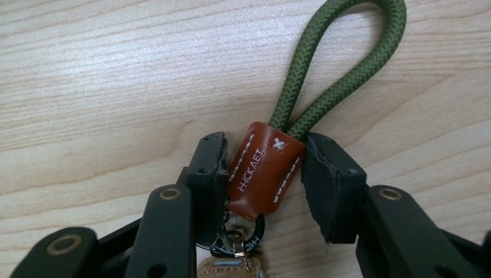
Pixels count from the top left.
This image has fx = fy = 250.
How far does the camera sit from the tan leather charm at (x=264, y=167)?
about 9.1 centimeters
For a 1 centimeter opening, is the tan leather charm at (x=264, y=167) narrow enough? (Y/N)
N
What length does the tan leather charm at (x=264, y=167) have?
about 3.2 centimeters
